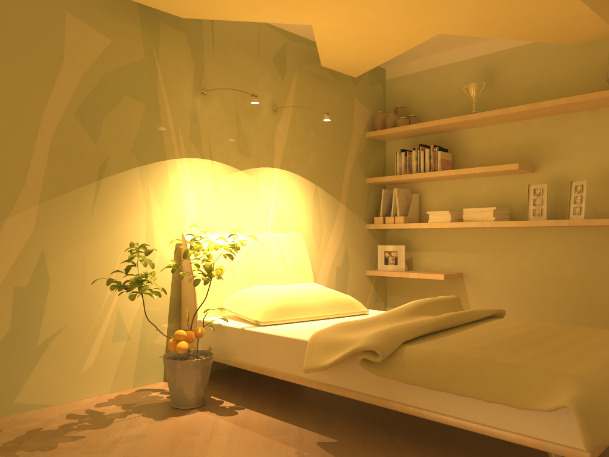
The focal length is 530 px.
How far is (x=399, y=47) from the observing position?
11.8 ft

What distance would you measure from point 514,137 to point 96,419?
11.1 feet

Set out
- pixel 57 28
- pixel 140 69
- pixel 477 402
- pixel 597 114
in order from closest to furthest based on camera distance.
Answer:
1. pixel 477 402
2. pixel 57 28
3. pixel 140 69
4. pixel 597 114

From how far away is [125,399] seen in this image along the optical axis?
2.81m

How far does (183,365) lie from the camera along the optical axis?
8.55 feet

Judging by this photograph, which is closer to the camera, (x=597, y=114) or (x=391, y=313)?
(x=391, y=313)

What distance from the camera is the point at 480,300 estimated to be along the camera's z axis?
13.6ft

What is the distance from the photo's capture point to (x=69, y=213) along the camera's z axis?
2.77 meters

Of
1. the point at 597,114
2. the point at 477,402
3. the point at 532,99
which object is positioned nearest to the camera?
the point at 477,402

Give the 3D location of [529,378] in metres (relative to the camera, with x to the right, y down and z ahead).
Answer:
(0.73, 0.49, 1.71)

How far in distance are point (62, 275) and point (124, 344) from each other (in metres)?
0.53

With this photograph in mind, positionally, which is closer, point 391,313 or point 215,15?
point 391,313

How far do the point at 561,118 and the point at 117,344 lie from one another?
3.31 meters

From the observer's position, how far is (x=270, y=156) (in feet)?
12.5

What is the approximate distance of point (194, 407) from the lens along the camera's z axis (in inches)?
105

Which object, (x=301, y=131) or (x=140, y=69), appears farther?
(x=301, y=131)

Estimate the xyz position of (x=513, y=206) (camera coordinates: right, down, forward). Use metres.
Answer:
(1.58, -0.17, 3.98)

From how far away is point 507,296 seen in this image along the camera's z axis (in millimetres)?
4012

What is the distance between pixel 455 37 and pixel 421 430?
2.99 meters

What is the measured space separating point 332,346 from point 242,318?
95 centimetres

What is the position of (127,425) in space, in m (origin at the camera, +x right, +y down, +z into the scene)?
(-0.81, 0.90, 2.41)

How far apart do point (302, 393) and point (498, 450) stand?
3.65ft

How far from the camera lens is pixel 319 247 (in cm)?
415
